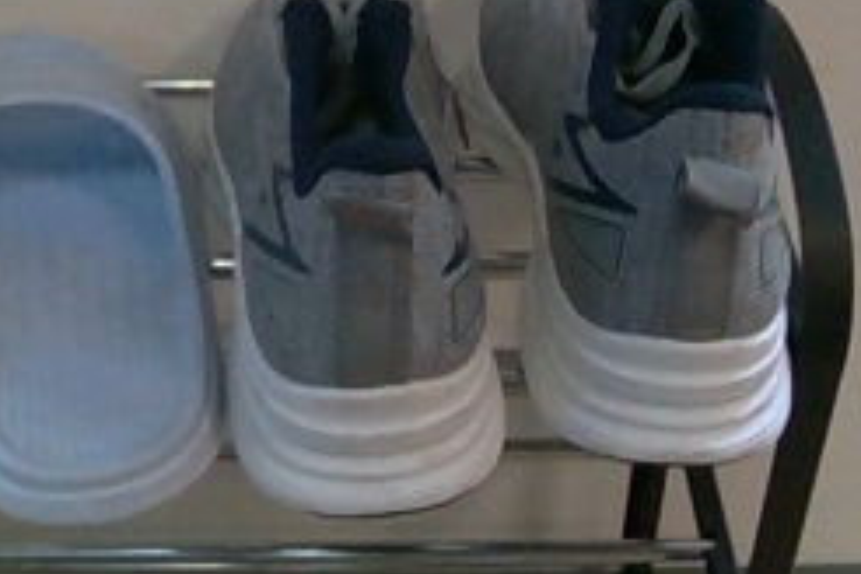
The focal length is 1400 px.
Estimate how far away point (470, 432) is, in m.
0.429
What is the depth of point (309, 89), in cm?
42.0
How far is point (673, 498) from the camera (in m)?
0.785
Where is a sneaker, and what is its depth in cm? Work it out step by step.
Pixel: (365, 390)
Edges: (234, 253), (462, 215)
Size in pixels = sqrt((462 - 234)**2 + (253 - 215)**2) = 231 px
Physical size ~ 7.2 cm
Depth = focal length * physical size / size in pixels = 1400 * 7.2 / 231 = 43.6 cm
